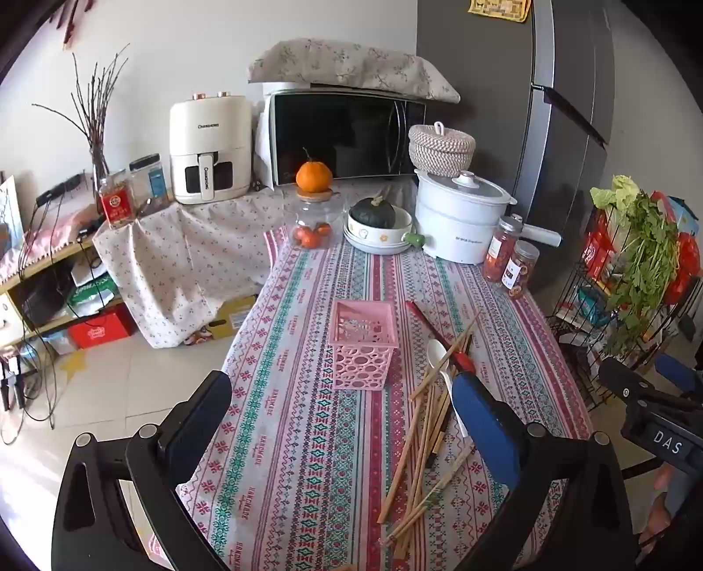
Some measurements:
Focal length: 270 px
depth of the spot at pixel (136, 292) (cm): 62.1
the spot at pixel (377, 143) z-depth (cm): 68.8
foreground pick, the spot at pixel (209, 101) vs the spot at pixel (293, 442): spot at pixel (293, 442)
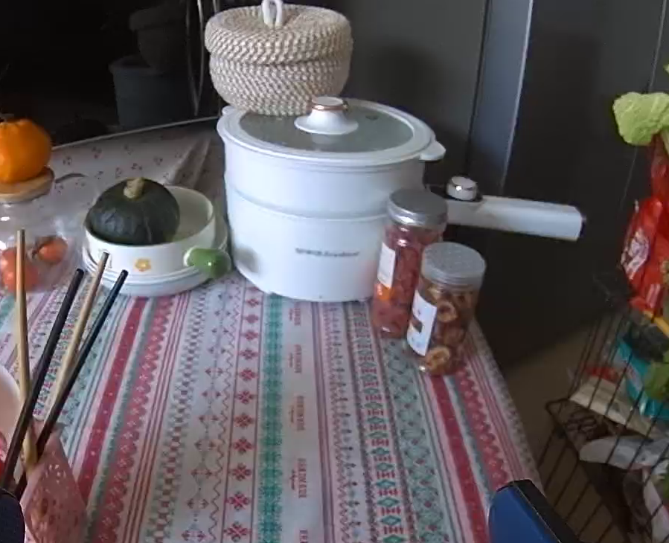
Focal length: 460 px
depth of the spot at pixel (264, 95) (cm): 59.2
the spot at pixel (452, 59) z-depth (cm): 73.5
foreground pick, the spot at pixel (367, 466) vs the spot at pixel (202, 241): spot at pixel (367, 466)
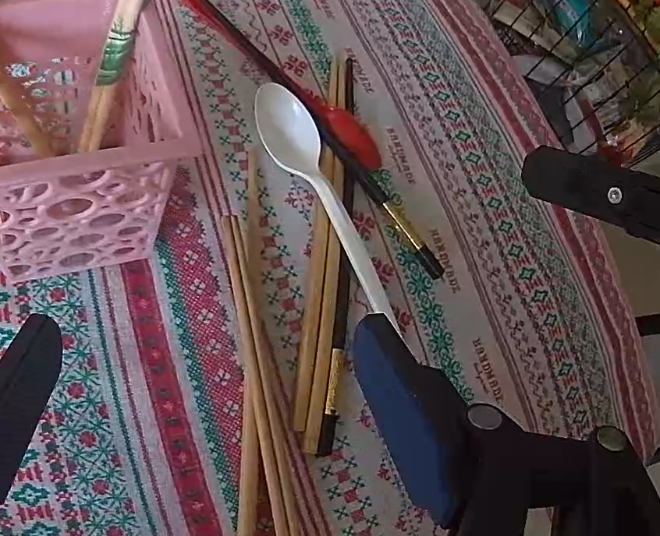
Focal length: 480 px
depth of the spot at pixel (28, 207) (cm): 12.5
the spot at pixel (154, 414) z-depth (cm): 19.4
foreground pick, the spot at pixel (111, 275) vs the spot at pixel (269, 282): spot at pixel (111, 275)
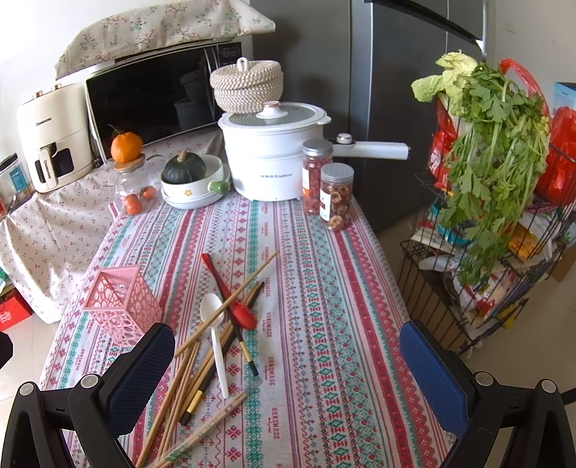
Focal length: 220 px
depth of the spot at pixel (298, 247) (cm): 48.7
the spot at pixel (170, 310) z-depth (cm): 38.5
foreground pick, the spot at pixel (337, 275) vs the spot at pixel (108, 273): spot at pixel (108, 273)
